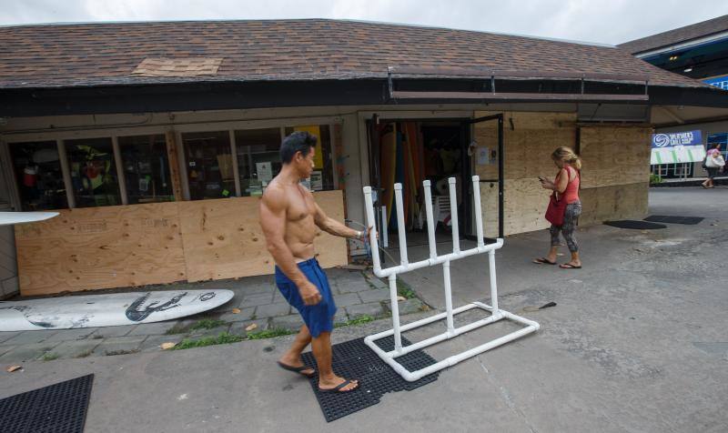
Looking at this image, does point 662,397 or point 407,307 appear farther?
point 407,307

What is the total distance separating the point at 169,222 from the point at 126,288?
1148 mm

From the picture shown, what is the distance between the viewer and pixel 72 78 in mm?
4008

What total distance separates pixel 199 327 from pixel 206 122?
10.4 ft

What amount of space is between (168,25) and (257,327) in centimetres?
590

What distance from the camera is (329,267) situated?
18.7 ft

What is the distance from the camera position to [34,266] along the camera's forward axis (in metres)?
5.04

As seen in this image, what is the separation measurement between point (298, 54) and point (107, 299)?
4145 millimetres

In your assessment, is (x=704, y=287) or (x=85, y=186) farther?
(x=85, y=186)

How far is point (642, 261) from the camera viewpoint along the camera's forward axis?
202 inches

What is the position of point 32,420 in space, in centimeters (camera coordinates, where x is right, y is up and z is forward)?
(-233, -143, 244)

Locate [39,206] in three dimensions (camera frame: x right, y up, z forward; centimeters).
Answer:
(-491, 14, 527)

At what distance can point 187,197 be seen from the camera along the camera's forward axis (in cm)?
552

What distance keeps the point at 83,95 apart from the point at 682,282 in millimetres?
7390

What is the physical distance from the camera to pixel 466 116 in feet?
21.9

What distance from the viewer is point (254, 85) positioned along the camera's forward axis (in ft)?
13.5

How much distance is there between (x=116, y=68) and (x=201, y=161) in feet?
5.26

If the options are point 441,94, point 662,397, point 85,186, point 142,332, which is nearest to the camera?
point 662,397

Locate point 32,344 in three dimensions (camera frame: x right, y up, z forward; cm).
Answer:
(-341, -132, 358)

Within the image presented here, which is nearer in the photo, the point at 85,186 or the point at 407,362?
the point at 407,362

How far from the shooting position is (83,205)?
212 inches

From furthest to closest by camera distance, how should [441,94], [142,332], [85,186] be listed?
[85,186]
[441,94]
[142,332]

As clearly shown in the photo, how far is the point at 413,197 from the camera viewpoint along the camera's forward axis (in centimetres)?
785
